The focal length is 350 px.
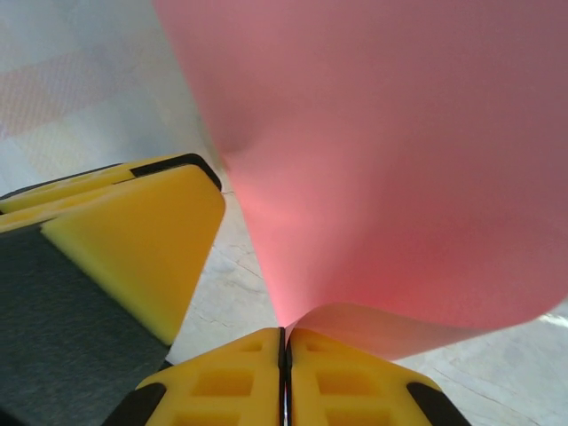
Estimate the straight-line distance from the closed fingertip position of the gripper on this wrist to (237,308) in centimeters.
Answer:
9.9

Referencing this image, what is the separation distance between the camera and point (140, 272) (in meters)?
0.071

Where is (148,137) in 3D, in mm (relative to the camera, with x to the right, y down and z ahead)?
(-54, -32, 142)

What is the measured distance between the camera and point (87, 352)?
0.070 metres

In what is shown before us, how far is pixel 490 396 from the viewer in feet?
0.348

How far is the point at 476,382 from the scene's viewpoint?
0.106 m

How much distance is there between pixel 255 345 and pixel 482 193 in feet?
0.193

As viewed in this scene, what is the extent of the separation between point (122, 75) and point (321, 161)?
0.087 meters

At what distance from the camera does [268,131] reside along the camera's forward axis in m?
0.098

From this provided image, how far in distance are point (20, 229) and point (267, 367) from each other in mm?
53

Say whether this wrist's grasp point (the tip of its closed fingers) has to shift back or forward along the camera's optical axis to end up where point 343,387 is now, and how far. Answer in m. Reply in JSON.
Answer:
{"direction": "back", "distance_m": 0.022}

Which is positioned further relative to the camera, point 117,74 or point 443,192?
point 117,74

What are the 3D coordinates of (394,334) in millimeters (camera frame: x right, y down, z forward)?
(36, 38, 110)

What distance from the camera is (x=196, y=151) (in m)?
0.127

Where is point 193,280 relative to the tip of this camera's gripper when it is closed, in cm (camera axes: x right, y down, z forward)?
(-2.1, -2.0, -1.3)

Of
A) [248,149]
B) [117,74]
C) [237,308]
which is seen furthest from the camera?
[237,308]

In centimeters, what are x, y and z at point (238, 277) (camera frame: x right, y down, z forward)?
(-2.0, 3.0, 16.6)

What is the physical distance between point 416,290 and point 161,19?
0.345ft

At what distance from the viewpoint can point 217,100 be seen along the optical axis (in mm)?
105

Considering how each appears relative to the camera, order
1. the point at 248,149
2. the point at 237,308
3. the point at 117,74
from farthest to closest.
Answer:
the point at 237,308
the point at 117,74
the point at 248,149

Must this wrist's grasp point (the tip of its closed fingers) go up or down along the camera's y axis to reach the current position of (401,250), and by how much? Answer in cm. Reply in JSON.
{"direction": "up", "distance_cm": 2.6}

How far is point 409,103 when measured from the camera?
6.9 cm

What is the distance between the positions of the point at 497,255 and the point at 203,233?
0.219ft

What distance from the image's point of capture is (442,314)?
0.094m

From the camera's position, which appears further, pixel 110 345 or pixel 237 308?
pixel 237 308

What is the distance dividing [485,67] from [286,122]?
0.155 feet

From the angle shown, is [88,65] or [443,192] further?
[88,65]
